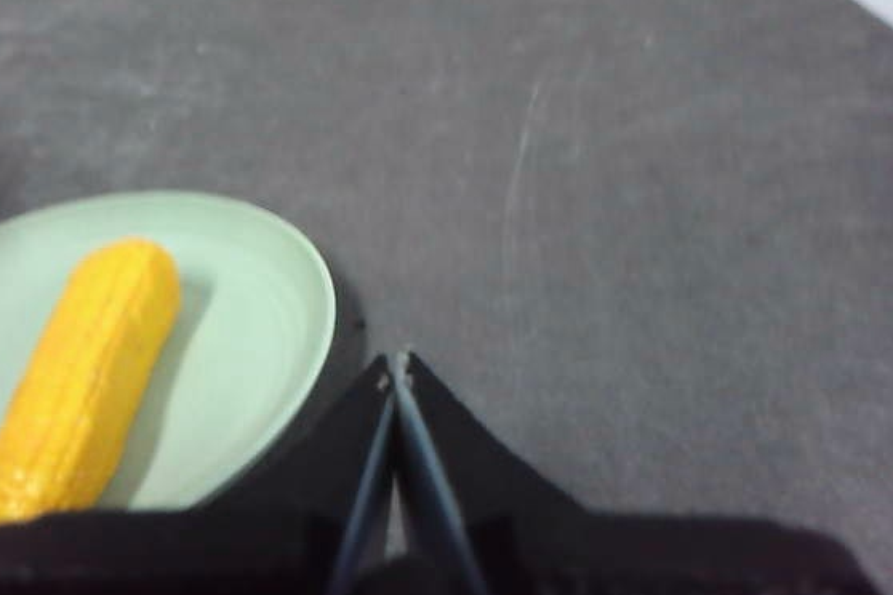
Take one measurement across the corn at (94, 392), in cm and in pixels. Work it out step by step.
Physical span ≈ 3.9 cm
Endpoints: (27, 364), (135, 410)
Span in pixels = √((135 - 27)² + (410 - 364)²) = 117 px
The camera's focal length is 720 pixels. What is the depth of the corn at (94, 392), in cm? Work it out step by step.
Depth = focal length · physical span / span in pixels = 720 · 3.9 / 117 = 24.0 cm
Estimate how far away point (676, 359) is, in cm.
28.7
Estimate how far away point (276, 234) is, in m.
0.334
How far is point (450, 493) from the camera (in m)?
0.083
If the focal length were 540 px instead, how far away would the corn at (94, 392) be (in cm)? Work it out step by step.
Depth = focal length · physical span / span in pixels = 540 · 3.9 / 117 = 18.0 cm
